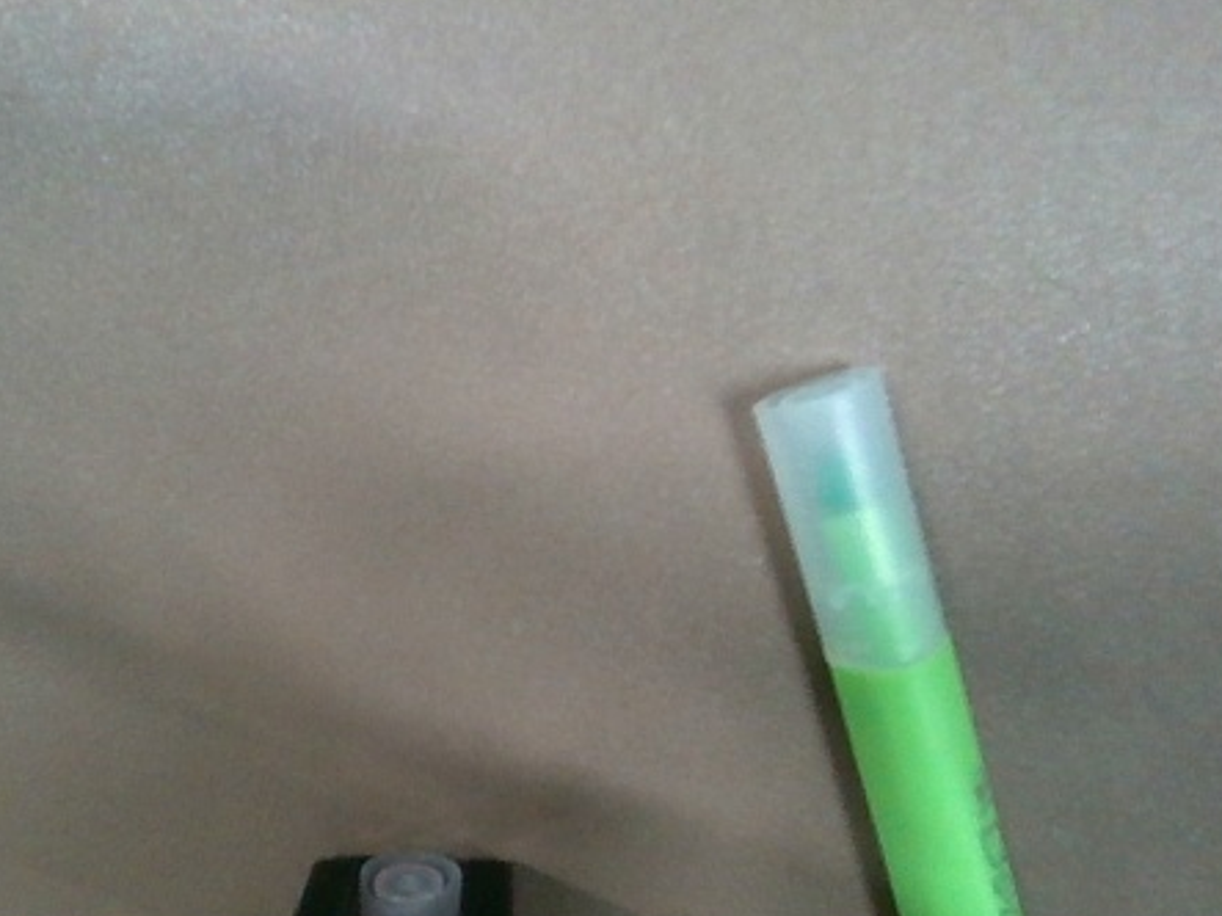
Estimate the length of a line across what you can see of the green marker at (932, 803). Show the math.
Actual size ≈ 1.6 cm
Opposite edges: (869, 821), (989, 787)
Size in pixels = sqrt((989 - 869)^2 + (821 - 787)^2) = 125 px
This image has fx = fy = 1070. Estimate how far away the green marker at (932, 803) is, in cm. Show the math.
Distance from the camera = focal length * actual size / size in pixels = 1070 * 1.6 / 125 = 13.7 cm
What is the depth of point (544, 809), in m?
0.155
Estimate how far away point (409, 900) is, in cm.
14.9
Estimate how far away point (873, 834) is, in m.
0.152
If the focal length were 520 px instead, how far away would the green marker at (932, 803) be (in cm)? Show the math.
Distance from the camera = focal length * actual size / size in pixels = 520 * 1.6 / 125 = 6.7 cm
